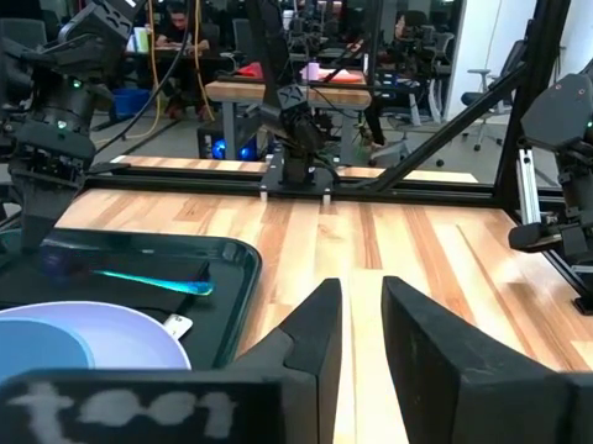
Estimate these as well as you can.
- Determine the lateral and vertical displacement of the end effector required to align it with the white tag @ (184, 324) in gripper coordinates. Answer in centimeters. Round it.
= left: 15, down: 16
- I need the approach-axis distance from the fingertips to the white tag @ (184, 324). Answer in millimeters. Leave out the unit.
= 229
